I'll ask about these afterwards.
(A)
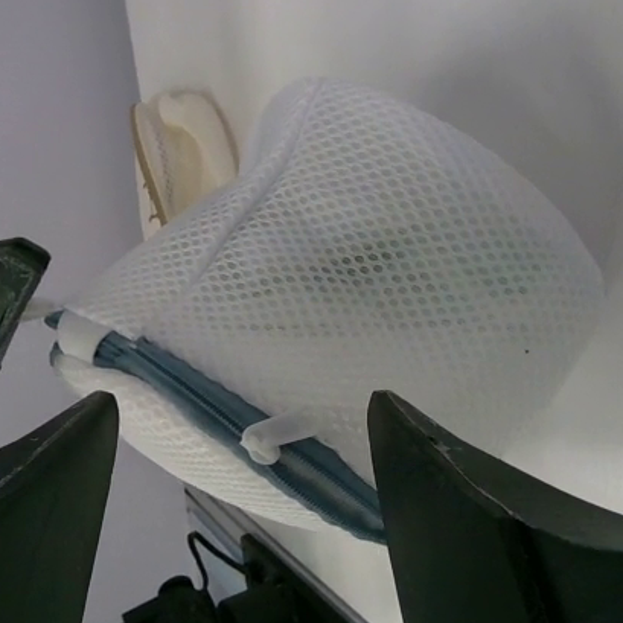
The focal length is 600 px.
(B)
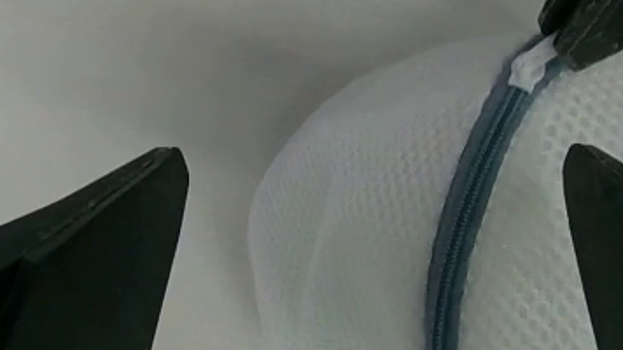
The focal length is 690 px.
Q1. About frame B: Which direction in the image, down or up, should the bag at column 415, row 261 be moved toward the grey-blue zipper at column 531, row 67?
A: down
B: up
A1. B

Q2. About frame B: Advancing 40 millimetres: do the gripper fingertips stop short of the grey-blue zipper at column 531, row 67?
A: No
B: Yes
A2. A

